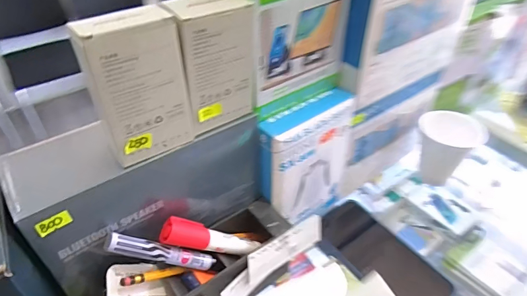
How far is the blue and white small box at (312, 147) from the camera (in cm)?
41.8
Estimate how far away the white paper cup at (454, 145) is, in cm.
52.3
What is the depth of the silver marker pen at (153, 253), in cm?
31.7
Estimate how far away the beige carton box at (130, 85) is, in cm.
26.3
